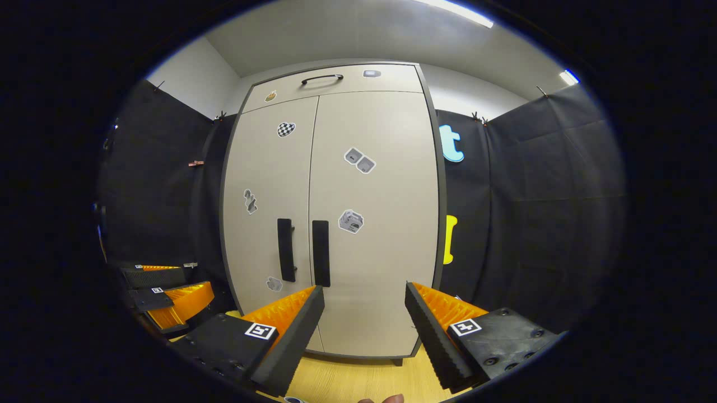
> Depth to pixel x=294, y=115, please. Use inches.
13.7 inches
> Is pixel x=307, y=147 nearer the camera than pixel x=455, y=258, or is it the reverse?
pixel x=307, y=147
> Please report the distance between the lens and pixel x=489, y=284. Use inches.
31.6 inches
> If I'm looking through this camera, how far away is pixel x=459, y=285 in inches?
35.5 inches
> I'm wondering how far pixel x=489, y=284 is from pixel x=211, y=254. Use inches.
68.4 inches
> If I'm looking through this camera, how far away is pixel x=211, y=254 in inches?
31.2 inches
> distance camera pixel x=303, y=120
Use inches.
13.6 inches
